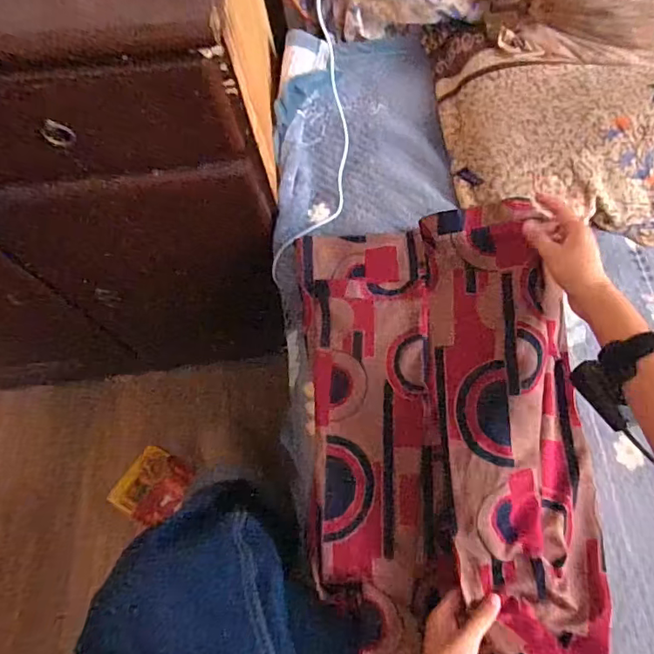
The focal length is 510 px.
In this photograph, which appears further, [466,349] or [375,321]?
[375,321]

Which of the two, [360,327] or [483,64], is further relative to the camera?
[483,64]

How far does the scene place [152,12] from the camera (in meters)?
0.709

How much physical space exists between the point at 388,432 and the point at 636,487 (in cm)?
29.8

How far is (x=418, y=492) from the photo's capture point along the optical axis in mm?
584

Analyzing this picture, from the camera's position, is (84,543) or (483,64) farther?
(84,543)

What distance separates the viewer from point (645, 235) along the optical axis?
667mm

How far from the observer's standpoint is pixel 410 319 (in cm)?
63.7

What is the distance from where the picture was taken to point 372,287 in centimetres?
65.7

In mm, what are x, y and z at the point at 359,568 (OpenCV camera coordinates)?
(40, 259, 570)

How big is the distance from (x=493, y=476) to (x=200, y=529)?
31.7 cm

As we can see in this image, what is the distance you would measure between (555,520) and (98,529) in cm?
93.3

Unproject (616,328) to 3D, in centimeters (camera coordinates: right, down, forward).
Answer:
(25.8, 0.2, 41.8)

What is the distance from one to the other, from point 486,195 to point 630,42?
0.331m

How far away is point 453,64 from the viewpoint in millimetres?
758

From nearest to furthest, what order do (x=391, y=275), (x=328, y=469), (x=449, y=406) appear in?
(x=449, y=406), (x=328, y=469), (x=391, y=275)

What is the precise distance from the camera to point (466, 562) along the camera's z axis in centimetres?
50.6

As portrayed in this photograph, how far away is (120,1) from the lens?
2.282 feet

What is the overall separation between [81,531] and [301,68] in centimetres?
98.2

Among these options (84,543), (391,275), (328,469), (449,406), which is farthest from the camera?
(84,543)

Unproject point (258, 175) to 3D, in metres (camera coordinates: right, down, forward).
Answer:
(-0.081, -0.191, 0.656)

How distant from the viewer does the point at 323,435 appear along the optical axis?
0.613 metres

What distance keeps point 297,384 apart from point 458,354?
0.236 m
